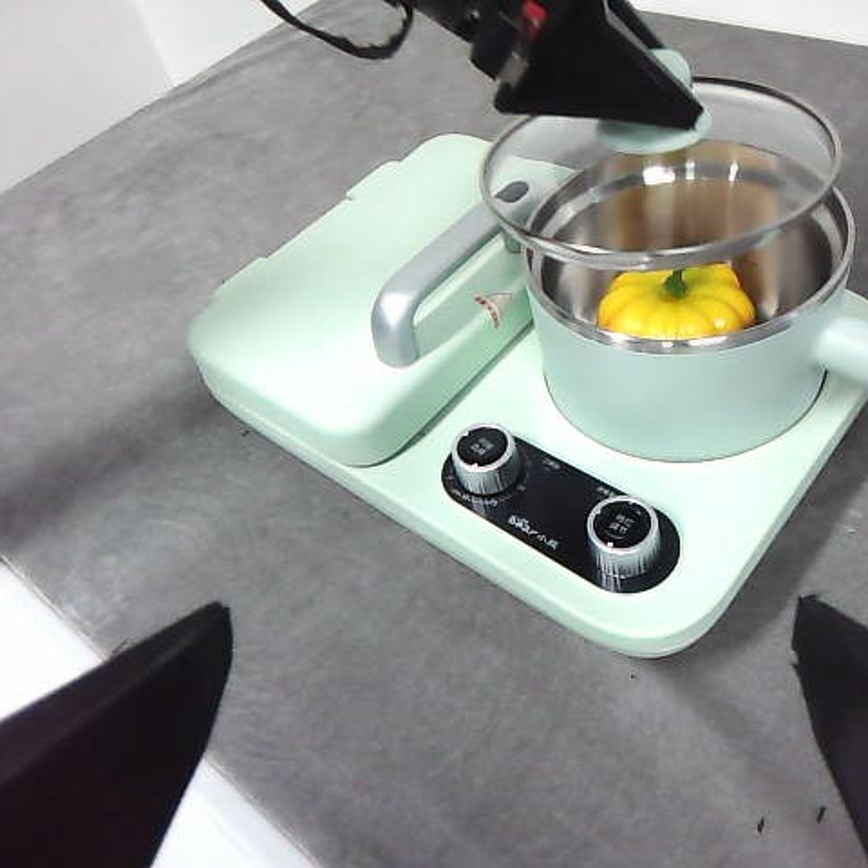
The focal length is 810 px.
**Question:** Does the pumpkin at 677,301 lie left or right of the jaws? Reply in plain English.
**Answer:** To center on the pumpkin at 677,301, the arm must translate right.

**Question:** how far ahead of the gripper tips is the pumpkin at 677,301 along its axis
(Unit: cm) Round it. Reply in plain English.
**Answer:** Along the tool axis, the pumpkin at 677,301 sits beyond the tool tip by 31 cm.

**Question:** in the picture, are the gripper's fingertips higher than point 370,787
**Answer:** Yes.

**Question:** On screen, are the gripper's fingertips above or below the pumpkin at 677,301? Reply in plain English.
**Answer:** In the photo, the gripper's fingertips are below the pumpkin at 677,301.

